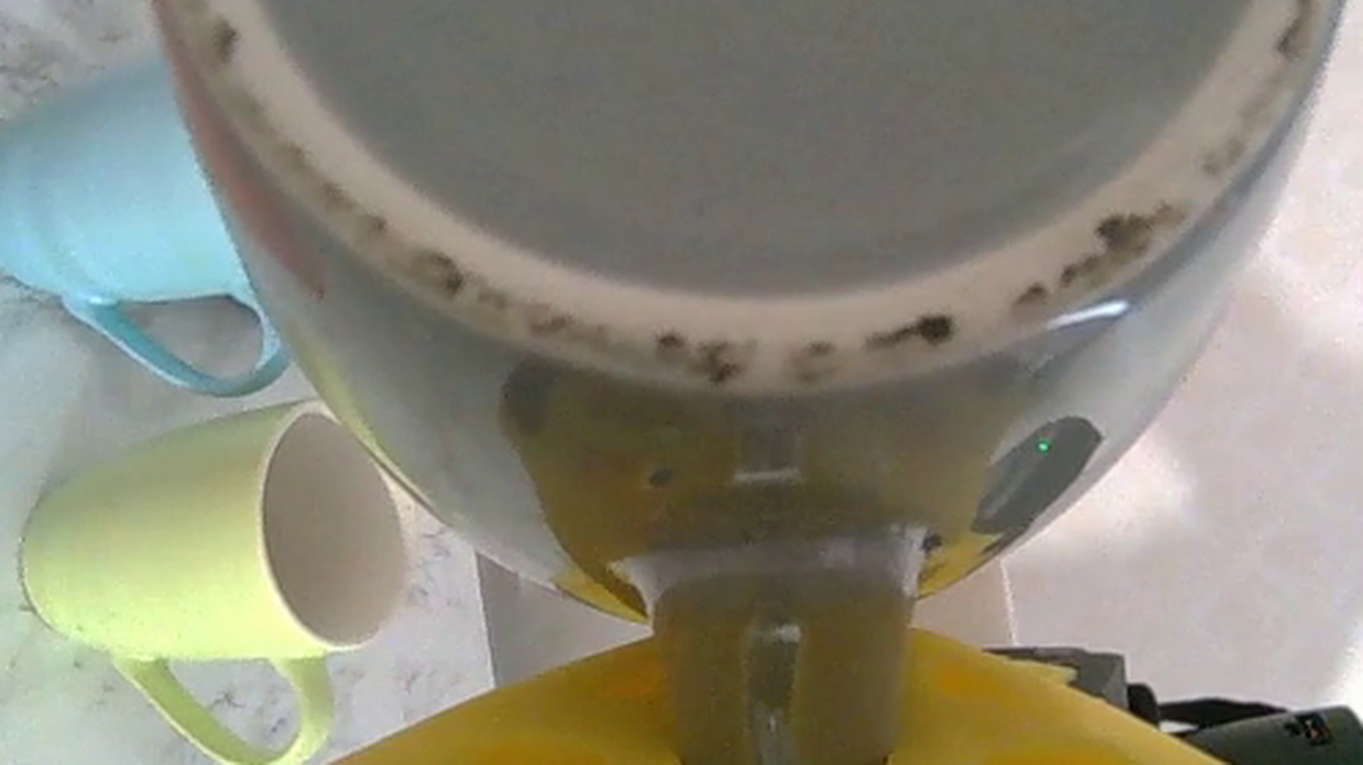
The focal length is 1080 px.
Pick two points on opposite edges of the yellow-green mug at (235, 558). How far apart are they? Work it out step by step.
Actual size: about 10.0 cm
Endpoints: (115, 459), (346, 649)
Size in pixels = sqrt((346 - 115)^2 + (649 - 459)^2) = 299 px
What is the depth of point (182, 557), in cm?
32.2
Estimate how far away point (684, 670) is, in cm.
6.5
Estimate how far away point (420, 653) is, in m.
0.553
